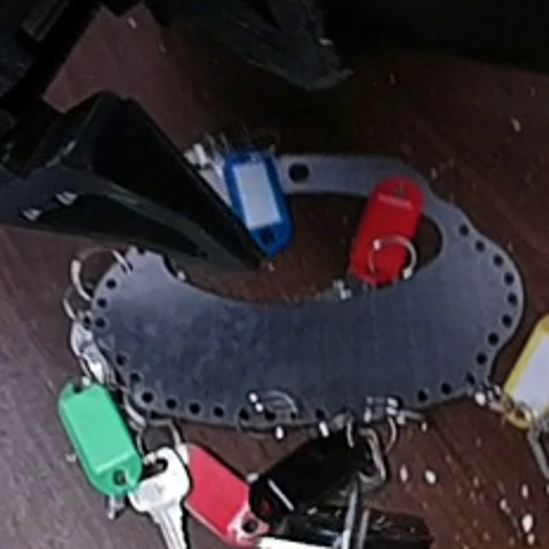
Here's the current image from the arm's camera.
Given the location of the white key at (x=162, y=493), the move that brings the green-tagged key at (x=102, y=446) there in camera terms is 2.4 cm right, 1.6 cm down and 0.6 cm back.
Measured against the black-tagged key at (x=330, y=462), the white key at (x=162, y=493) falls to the left in the image.
